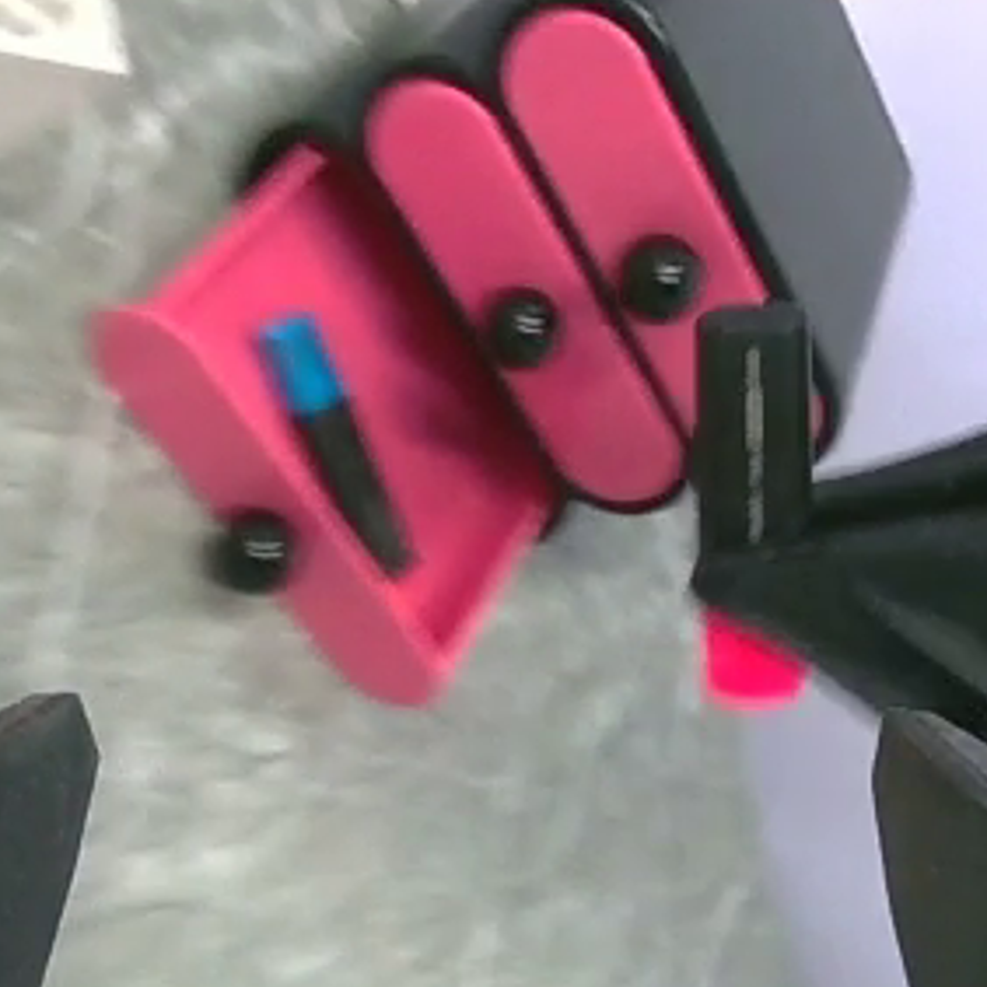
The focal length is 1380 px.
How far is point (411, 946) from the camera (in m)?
0.520
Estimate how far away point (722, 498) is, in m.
0.312
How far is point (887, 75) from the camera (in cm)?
75.1
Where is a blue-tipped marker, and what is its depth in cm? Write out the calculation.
Location: (309, 386)
Opposite edges: (281, 318), (390, 576)
Size in the image = √((390 − 281)² + (576 − 318)²) = 280 px
Real size ≈ 10.3 cm
Distance = focal length × real size / size in the image = 1380 × 10.3 / 280 = 50.8 cm
